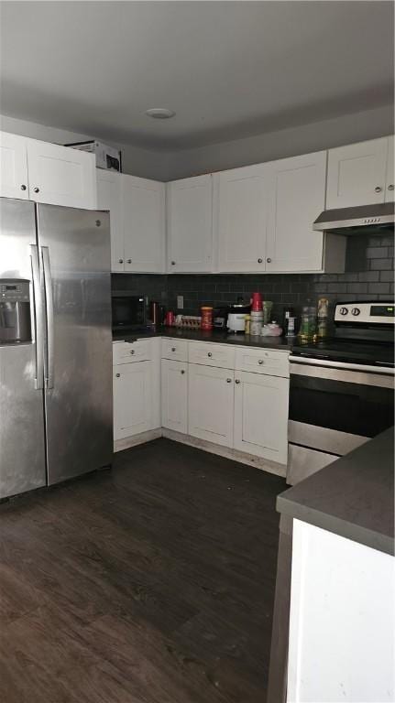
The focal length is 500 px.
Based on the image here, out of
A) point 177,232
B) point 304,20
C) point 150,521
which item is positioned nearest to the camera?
point 304,20

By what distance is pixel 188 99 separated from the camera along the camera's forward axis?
3299mm

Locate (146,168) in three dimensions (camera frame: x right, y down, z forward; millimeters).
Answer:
(-481, -1714, 4723)

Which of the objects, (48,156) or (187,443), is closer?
(48,156)

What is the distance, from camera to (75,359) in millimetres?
3303

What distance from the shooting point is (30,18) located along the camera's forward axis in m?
2.32

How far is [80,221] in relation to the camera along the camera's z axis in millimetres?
3227

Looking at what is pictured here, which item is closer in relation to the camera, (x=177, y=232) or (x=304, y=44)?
(x=304, y=44)

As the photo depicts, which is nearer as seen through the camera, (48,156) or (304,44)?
(304,44)

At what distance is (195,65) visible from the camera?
2783 mm

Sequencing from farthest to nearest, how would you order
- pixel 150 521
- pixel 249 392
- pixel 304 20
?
1. pixel 249 392
2. pixel 150 521
3. pixel 304 20

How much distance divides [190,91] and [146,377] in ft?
6.83

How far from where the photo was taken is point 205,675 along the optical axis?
5.80 feet

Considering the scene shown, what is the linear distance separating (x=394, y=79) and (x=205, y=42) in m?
1.20

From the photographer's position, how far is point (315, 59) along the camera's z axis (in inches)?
107

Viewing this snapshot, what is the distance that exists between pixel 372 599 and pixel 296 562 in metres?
0.16

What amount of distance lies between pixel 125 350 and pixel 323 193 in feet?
5.93

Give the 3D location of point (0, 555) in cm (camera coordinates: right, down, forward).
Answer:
(-97, 101, 248)

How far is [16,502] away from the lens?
3.09 meters

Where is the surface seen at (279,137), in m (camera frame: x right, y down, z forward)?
(0.66, -1.71, 4.03)

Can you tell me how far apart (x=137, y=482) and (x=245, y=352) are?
3.78 ft

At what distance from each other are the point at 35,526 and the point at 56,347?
3.52 ft

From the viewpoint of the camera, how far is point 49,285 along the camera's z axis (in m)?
3.07
